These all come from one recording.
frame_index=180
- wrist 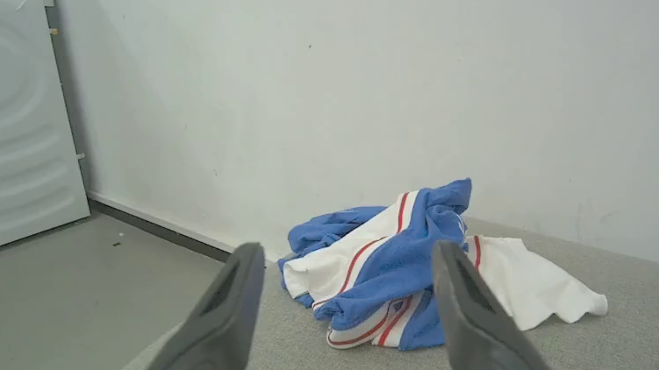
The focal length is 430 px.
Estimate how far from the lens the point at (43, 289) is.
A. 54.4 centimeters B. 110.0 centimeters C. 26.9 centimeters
B.
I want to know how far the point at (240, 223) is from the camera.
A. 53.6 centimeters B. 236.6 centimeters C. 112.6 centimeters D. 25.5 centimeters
C.
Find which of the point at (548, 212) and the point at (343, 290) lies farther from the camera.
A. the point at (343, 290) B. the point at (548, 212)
B.
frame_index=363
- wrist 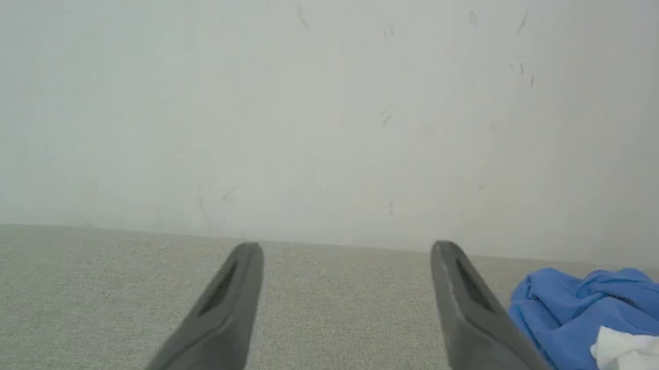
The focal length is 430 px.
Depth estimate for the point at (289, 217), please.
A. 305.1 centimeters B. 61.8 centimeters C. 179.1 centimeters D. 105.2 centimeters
B.
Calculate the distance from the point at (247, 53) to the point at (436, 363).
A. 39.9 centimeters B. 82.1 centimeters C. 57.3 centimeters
A.
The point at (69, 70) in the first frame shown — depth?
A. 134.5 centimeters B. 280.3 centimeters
A.
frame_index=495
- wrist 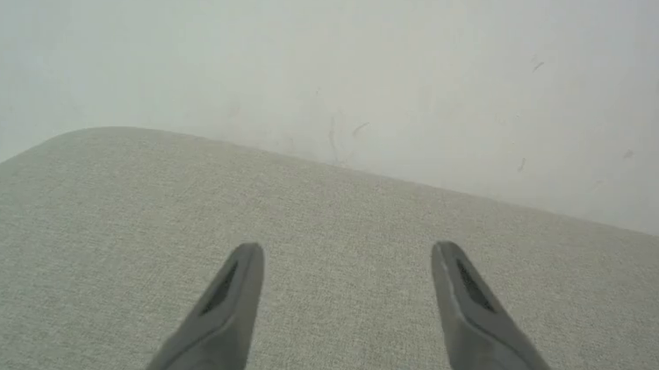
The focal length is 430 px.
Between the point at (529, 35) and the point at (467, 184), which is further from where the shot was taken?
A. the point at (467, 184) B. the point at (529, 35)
A.
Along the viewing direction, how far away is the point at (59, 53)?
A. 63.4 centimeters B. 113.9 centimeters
A.
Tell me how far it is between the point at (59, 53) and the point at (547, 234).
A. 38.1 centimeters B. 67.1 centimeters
B.
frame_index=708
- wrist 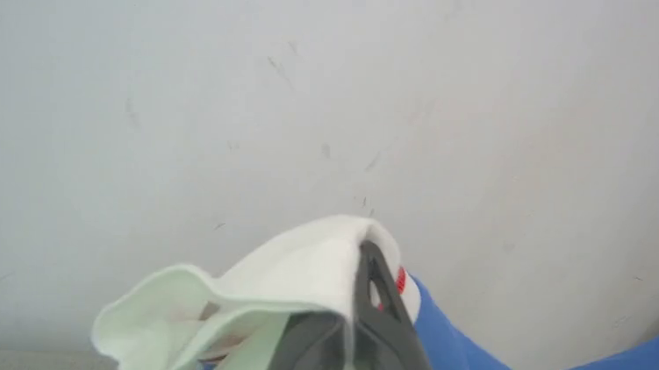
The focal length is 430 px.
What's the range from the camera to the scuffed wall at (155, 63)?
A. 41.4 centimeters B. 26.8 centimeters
A.
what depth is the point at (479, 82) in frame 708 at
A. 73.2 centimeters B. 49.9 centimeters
B.
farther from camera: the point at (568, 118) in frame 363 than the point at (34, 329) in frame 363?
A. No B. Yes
B.
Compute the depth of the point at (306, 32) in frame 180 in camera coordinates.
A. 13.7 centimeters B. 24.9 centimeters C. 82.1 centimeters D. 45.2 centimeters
C.
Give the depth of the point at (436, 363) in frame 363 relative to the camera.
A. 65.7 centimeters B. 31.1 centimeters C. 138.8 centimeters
B.
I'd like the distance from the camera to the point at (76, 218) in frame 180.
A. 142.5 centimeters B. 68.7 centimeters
A.
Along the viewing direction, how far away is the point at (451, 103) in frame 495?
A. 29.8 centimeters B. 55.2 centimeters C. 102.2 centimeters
B.
